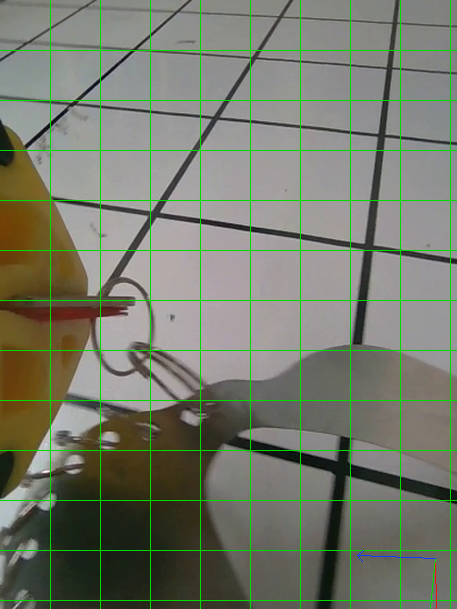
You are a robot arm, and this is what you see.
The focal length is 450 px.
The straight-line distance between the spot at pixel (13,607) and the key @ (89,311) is 88 mm.
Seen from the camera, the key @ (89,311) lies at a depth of 77 mm.
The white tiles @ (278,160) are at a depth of 244 mm.
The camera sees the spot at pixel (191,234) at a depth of 206 mm.
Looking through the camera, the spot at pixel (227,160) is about 246 mm away.
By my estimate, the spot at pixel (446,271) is 185 mm from the camera.
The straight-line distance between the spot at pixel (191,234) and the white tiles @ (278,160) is 74 mm.
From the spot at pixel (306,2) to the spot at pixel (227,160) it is 293 mm.
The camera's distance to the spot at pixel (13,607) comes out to 113 mm.
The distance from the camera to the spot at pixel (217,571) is 116 mm.
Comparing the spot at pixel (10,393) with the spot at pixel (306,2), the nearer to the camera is the spot at pixel (10,393).
